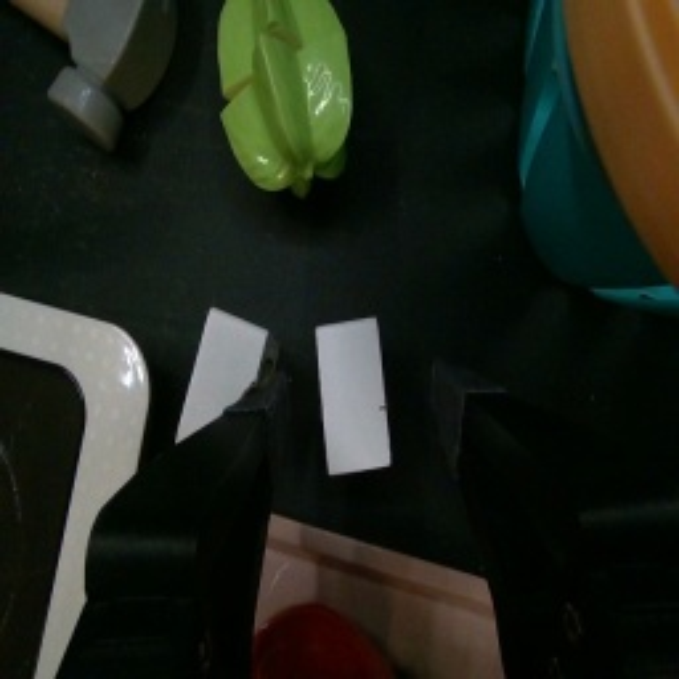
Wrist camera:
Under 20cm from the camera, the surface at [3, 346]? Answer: Yes
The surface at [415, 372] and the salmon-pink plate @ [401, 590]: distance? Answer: Around 6.2cm
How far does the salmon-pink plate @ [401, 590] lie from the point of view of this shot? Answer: Around 15.8cm
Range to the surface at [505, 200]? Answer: Around 17.3cm
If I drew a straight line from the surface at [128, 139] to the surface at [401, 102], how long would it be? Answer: Around 11.4cm
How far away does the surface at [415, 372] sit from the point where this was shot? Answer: Around 16.5cm
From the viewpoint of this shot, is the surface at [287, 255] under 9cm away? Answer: No
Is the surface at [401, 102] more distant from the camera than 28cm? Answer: No
